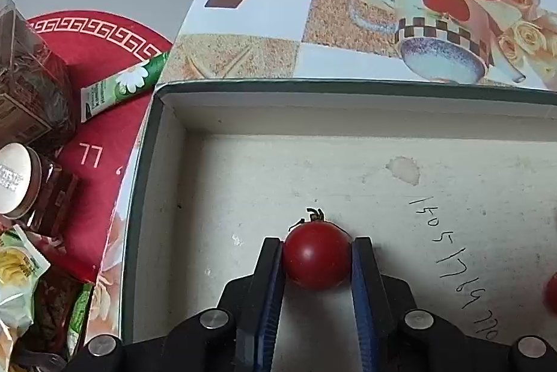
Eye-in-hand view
To get the tray seen at (432, 172) out of the picture by the longest sideways route, do I slide it right or left? left
To centre the tray seen at (432, 172) in the frame, would a left or right pan of the camera help? right
